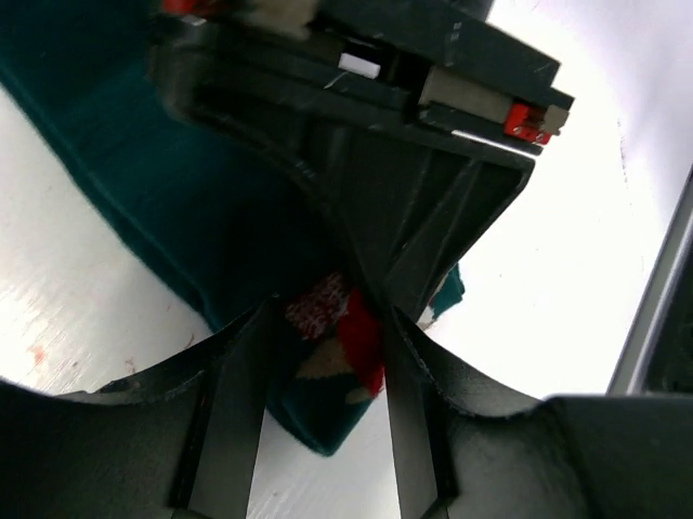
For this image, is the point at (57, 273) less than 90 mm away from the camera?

nope

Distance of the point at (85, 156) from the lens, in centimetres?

13.0

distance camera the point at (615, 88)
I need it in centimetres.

27.5

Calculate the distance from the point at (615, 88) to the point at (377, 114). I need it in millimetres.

264

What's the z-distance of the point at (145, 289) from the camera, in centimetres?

14.0

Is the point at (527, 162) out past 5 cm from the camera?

yep

